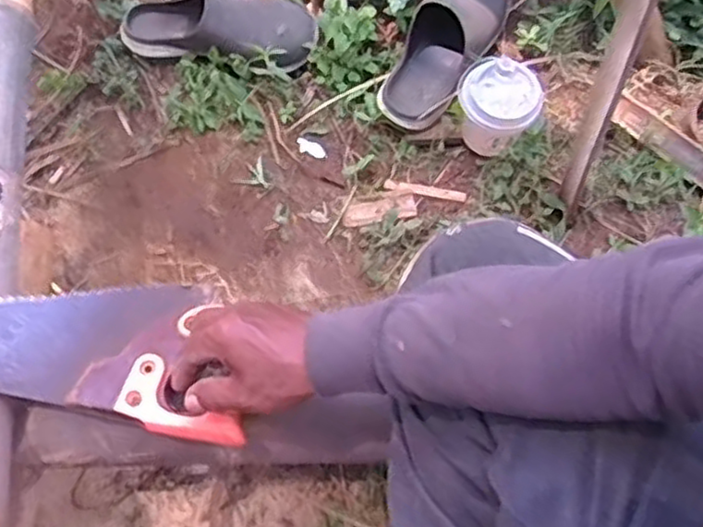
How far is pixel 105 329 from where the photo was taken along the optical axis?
1.948 ft

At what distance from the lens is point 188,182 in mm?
904

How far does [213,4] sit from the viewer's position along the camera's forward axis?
0.887m

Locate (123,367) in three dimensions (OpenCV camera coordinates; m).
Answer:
(-0.185, 0.084, 0.587)

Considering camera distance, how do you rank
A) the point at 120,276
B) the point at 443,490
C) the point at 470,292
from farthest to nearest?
the point at 120,276, the point at 443,490, the point at 470,292

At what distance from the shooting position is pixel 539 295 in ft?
1.489

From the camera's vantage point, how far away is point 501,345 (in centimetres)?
44.8

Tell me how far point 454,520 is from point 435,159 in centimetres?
46.7

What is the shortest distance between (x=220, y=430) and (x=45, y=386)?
0.141m

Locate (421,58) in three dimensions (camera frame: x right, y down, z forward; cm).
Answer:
(9.0, -26.4, 90.4)

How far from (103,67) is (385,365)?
0.698 m

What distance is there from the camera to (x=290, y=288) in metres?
0.835

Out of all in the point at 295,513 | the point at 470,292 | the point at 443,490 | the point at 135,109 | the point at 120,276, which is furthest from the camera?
the point at 135,109

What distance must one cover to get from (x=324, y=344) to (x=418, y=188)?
0.415m

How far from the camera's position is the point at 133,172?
91.3 cm

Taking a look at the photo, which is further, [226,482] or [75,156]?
[75,156]

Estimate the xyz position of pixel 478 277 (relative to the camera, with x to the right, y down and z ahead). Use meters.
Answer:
(0.088, 0.009, 0.494)

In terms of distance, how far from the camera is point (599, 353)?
425 millimetres

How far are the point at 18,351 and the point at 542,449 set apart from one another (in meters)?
0.406

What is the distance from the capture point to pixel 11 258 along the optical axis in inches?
24.47

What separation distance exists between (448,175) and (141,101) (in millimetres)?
421

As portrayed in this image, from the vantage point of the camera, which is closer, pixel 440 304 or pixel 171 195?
pixel 440 304

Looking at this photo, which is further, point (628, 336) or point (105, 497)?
point (105, 497)
